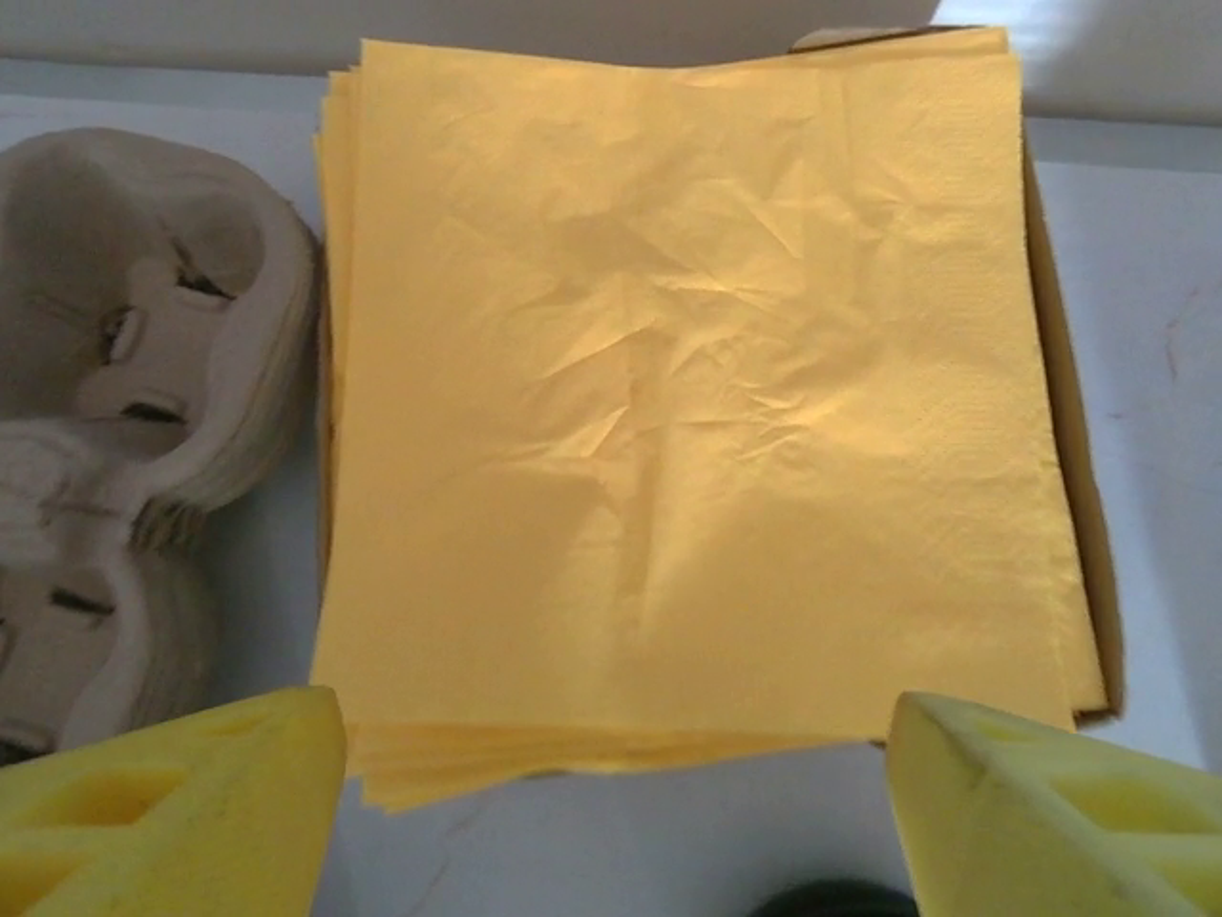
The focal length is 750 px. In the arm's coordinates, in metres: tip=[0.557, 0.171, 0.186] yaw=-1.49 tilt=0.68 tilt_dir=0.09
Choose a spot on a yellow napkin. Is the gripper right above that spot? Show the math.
Yellow napkin: at (697, 476)
Spot straight below the gripper: (621, 673)
Error right in the image ≈ 0.021 m
Error up in the image ≈ 0.053 m
Image right, in the arm's axes = (cos(yaw), sin(yaw)) = (cos(-1.49), sin(-1.49)) = (0.081, -0.997)
Image up, in the arm's axes = (-sin(yaw), cos(yaw)) = (0.997, 0.081)
Move = error right × image right + error up × image up = 0.021 × (0.081, -0.997) + 0.053 × (0.997, 0.081) = (0.055, -0.017) m
Target = tip + move = (0.557, 0.171) + (0.055, -0.017) = (0.612, 0.154) m
Distance to move = √(0.055² + (-0.017)²) = 0.058 m
Lined up (within 0.02 m)? 0.058 ≥ 0.02, so no
